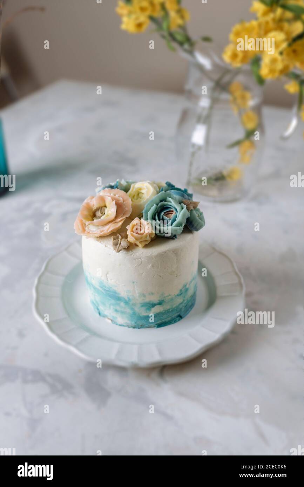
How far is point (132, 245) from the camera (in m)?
0.68
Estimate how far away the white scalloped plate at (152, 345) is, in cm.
70.8
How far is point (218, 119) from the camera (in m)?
1.04
